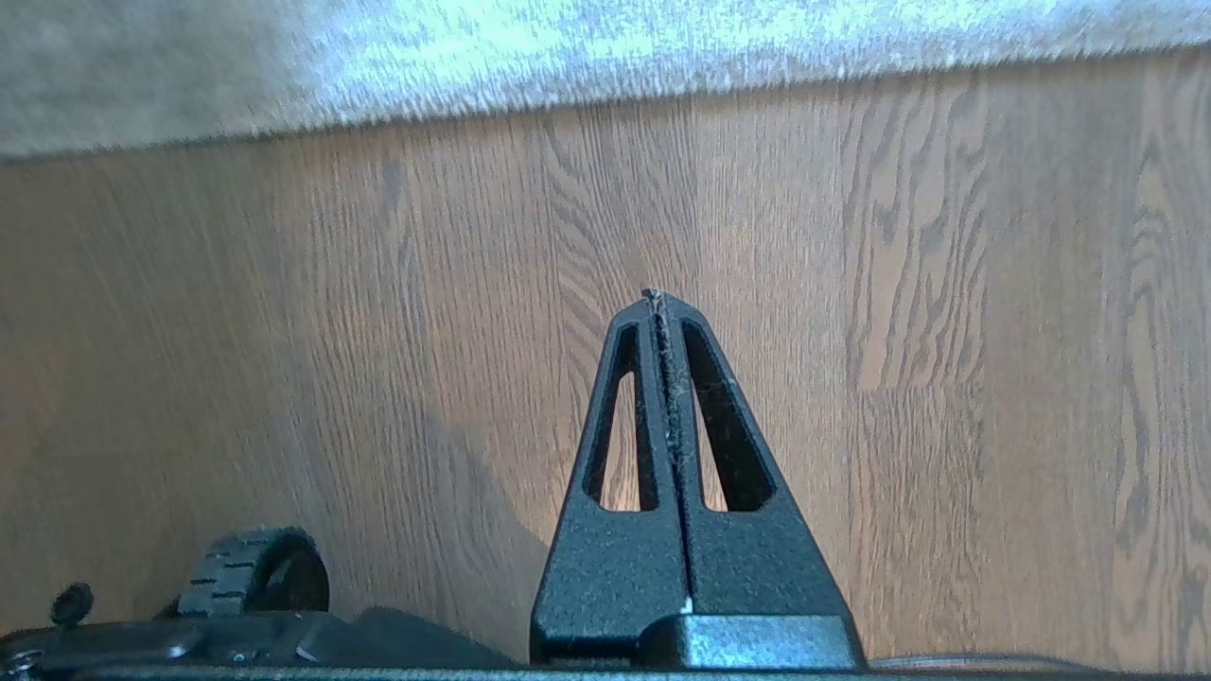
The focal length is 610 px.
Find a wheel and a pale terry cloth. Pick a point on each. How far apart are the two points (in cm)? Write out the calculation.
Wheel: pixel (262, 573), depth ≈ 48.9 cm
Pale terry cloth: pixel (128, 72), depth ≈ 50.5 cm
Offset in the image plane ≈ 42.9 cm
Depth offset = 50.5 - 48.9 = 1.6 cm
Distance = sqrt(offset in the image plane^2 + depth offset^2) = sqrt(42.9^2 + 1.6^2) = 42.9 cm
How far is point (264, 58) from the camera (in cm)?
50.0
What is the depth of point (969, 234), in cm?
52.0
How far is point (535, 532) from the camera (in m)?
0.574
